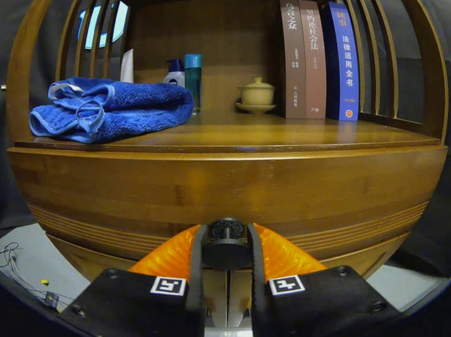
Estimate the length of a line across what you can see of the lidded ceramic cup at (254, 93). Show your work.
Real size ~ 6.7 cm
Opposite edges: (240, 91), (273, 98)
Size in the image = sqrt((273 - 240)**2 + (98 - 91)**2) = 34 px
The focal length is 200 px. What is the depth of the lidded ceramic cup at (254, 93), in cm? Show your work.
Distance from the camera = focal length * real size / size in the image = 200 * 6.7 / 34 = 39.4 cm
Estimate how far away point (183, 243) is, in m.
0.110
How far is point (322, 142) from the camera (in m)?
0.160
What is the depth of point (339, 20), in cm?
26.2
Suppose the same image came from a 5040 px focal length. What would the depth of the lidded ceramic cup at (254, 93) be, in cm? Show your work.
Distance from the camera = focal length * real size / size in the image = 5040 * 6.7 / 34 = 993.2 cm
